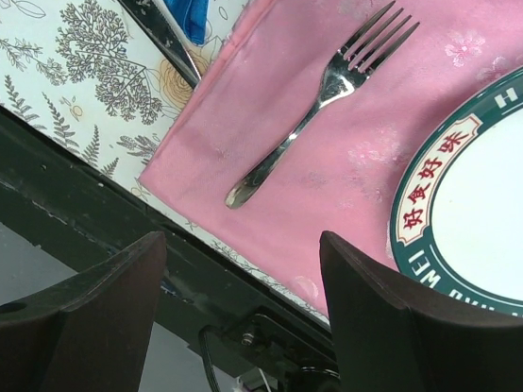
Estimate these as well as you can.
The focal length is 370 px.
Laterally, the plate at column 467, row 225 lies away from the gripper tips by 14.0 cm to the right.
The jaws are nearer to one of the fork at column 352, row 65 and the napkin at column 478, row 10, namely the fork.
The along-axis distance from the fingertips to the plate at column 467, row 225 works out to 5.1 cm.
